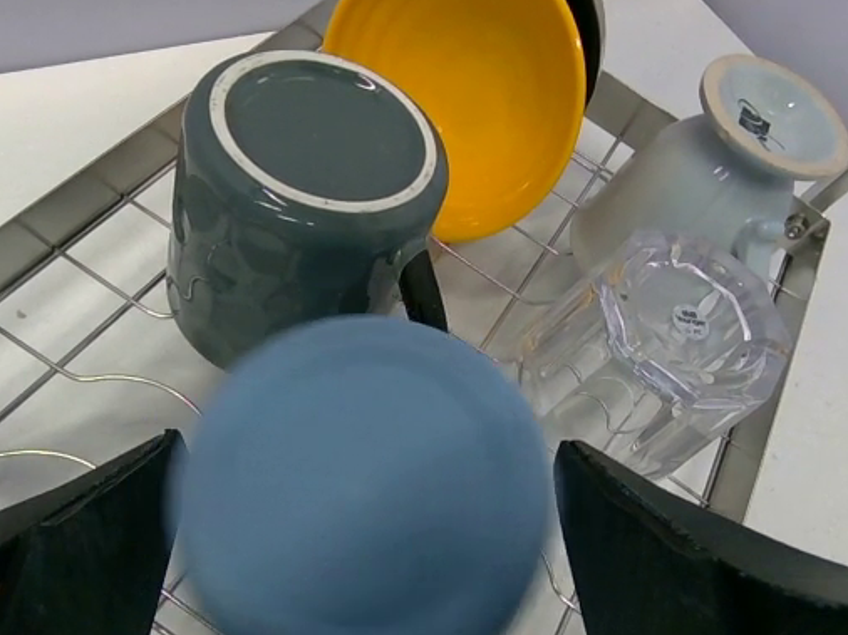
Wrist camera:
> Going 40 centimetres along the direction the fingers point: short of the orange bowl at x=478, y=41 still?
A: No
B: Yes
A: No
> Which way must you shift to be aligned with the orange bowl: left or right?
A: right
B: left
A: right
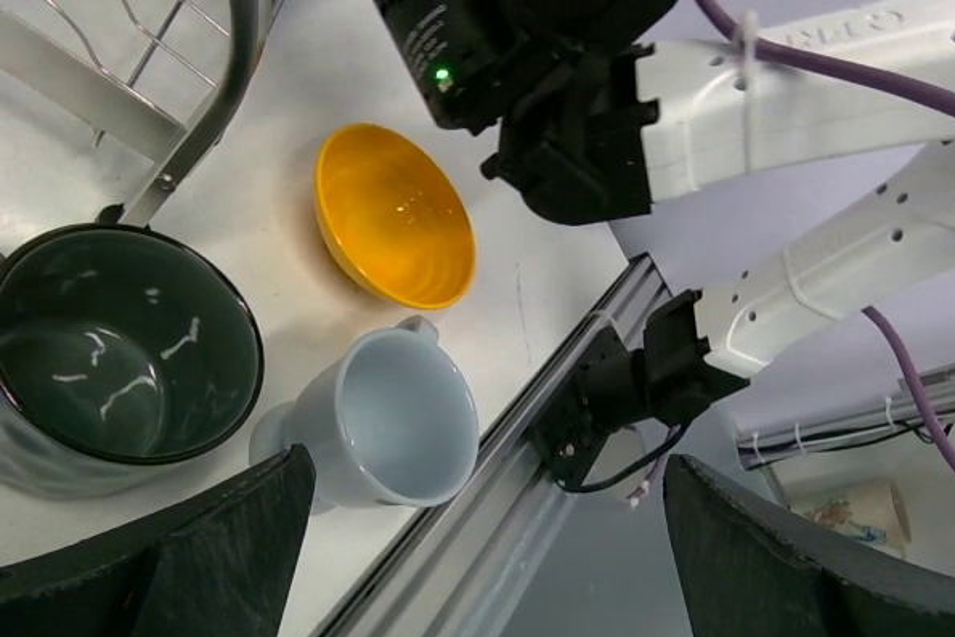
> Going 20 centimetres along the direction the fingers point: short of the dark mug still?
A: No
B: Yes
A: No
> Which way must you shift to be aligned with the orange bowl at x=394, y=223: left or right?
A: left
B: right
A: left
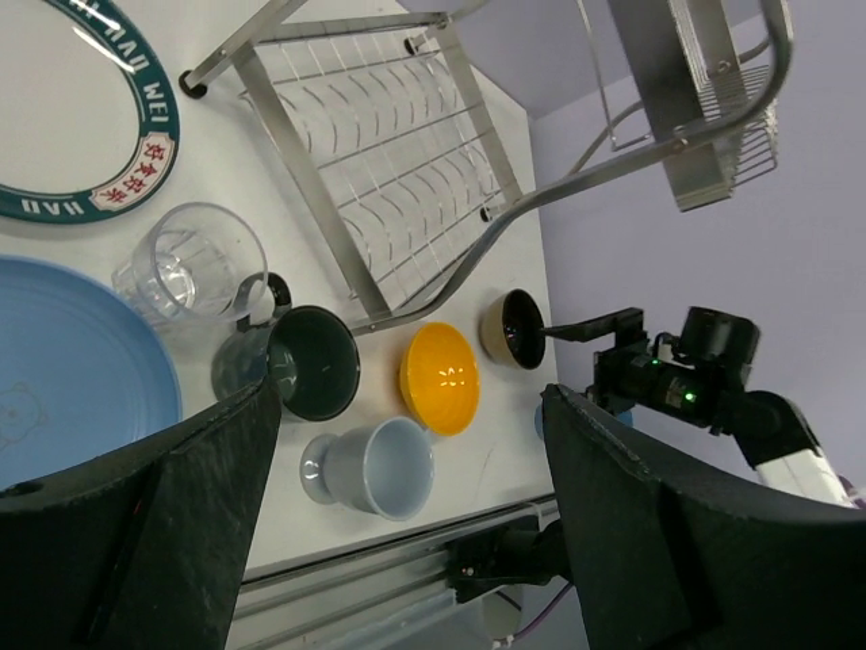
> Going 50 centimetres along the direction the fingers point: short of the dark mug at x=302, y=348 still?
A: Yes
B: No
B: No
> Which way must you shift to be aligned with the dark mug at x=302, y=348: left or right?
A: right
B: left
B: left
